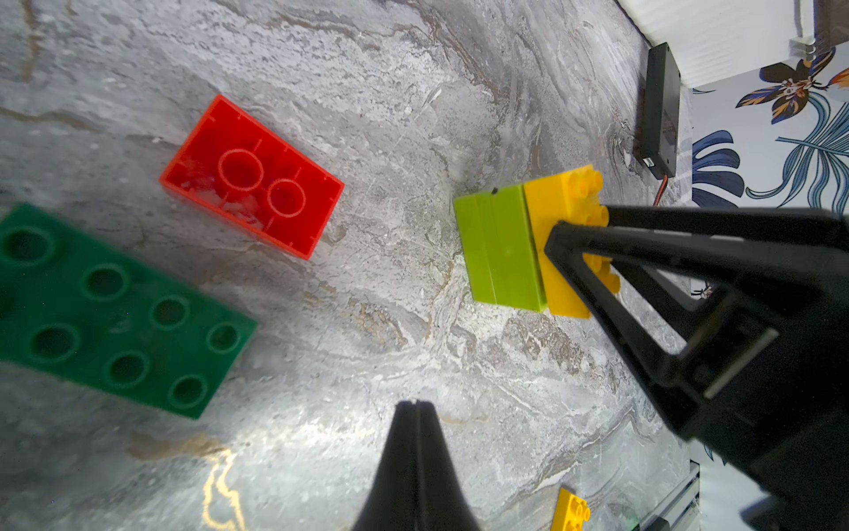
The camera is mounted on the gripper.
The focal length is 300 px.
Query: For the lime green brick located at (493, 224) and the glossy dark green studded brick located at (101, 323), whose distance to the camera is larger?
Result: lime green brick
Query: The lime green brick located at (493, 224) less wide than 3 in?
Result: Yes.
